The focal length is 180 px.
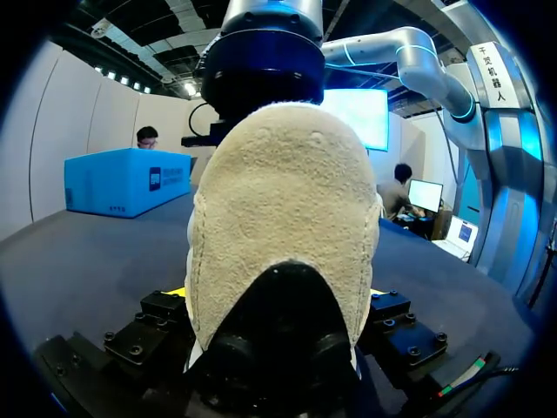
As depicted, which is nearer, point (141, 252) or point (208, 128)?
point (141, 252)

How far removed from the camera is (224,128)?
123mm

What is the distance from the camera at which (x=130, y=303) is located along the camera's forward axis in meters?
0.100

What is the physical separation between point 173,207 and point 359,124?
5.802 ft

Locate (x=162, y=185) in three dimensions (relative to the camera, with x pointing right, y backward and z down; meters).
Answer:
(-0.301, -0.414, -0.072)

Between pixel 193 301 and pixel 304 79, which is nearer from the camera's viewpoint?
pixel 193 301

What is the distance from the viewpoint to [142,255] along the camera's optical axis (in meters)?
0.175

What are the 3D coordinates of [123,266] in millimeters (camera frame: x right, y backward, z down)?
(-168, -142, 58)

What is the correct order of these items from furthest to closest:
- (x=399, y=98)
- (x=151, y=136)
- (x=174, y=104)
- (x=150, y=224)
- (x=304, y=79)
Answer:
(x=399, y=98) → (x=174, y=104) → (x=151, y=136) → (x=150, y=224) → (x=304, y=79)

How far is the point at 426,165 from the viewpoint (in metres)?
2.165

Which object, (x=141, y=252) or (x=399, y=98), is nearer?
(x=141, y=252)

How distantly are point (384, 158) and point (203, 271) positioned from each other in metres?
2.470

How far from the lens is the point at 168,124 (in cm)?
204.8

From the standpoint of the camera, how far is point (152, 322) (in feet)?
0.175

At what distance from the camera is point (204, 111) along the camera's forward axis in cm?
221.8

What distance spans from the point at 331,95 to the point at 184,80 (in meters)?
4.885

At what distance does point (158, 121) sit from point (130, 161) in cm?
241.6

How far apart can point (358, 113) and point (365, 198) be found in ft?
6.263

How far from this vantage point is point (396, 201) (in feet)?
5.460

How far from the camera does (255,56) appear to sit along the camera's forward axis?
70mm

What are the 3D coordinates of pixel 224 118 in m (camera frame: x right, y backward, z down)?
(-0.039, -0.121, -0.071)

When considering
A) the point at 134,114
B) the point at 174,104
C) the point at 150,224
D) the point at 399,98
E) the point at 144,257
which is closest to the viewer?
the point at 144,257
